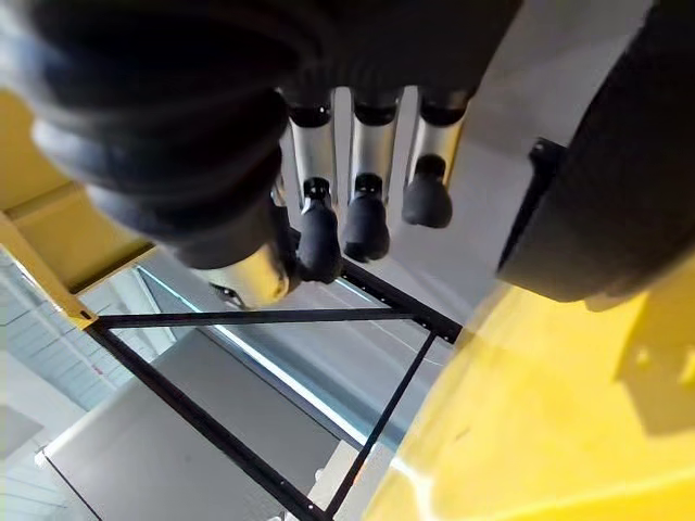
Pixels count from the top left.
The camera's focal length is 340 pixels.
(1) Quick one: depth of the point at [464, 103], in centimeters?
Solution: 10.2 cm.
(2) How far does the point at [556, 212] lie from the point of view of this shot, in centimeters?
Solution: 9.8 cm.
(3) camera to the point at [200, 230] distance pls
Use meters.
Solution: 0.067 m.
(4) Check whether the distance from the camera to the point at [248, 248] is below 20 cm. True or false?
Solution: True.
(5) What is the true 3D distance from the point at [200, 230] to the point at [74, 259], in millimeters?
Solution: 638 mm.
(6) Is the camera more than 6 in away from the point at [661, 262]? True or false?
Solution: False.
